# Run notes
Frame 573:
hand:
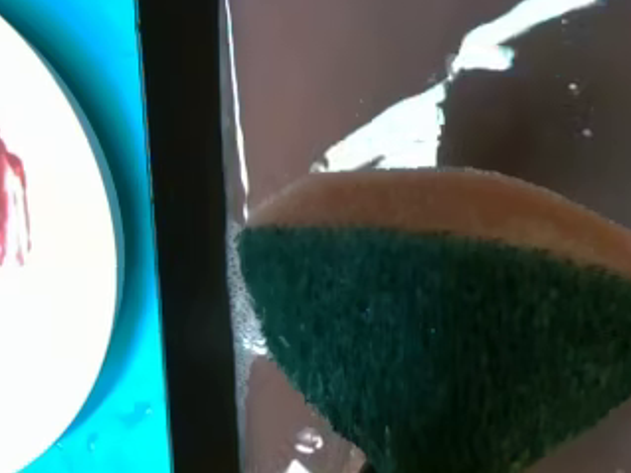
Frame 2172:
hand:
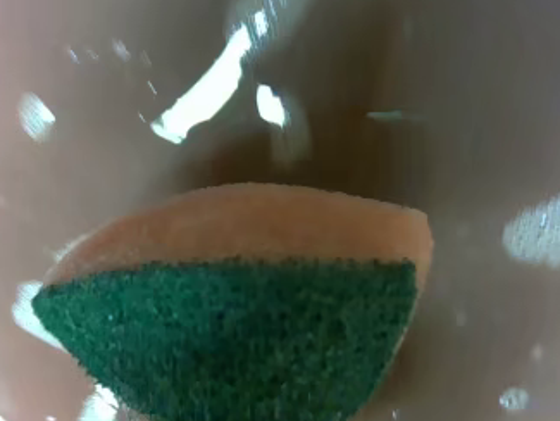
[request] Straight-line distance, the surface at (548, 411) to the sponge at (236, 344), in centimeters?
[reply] 9.7
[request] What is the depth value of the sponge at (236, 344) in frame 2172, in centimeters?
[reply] 7.2
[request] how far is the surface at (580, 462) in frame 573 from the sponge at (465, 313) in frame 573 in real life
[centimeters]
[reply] 17.5
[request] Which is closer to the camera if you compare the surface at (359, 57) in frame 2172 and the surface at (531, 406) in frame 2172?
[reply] surface at (359, 57) in frame 2172
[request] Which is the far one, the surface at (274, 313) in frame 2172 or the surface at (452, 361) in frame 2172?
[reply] surface at (452, 361) in frame 2172
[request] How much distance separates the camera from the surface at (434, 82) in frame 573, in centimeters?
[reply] 19.5
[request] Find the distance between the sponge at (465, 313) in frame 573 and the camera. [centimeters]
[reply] 6.5
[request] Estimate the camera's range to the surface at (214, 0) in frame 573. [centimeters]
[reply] 20.5
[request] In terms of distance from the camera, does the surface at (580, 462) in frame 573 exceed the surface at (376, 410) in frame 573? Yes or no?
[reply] Yes
